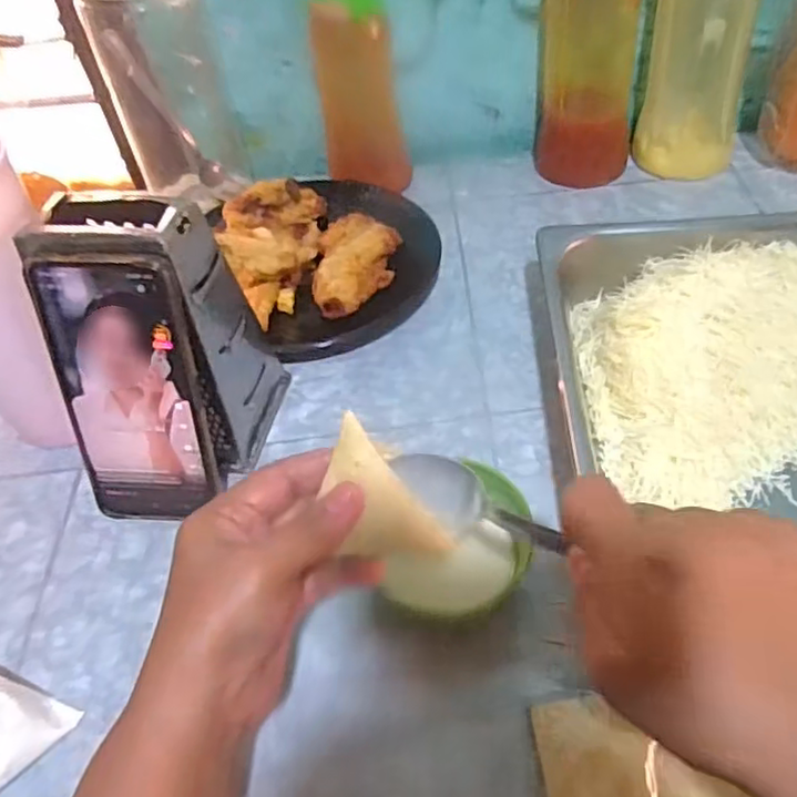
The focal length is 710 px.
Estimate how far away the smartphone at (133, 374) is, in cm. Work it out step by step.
Edge pixels: (84, 228), (175, 520)
Physical size across the view ≈ 17.2 cm
Apparent size = sqrt((175 - 84)^2 + (520 - 228)^2) = 306 px
Distance = focal length * physical size / apparent size = 710 * 17.2 / 306 = 39.9 cm
